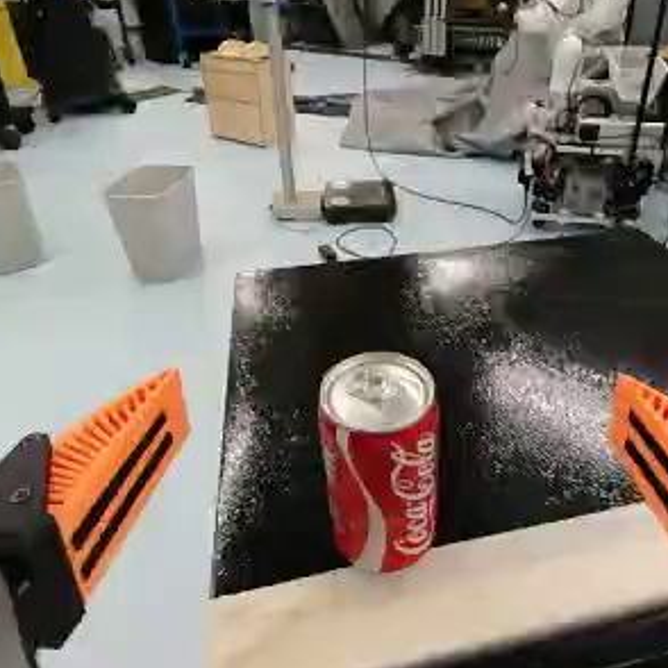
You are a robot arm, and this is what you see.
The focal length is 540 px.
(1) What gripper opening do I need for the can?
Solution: Something like 0.06 m.
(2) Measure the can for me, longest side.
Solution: I'd guess 0.12 m.
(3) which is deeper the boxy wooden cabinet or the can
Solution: Looks like the boxy wooden cabinet.
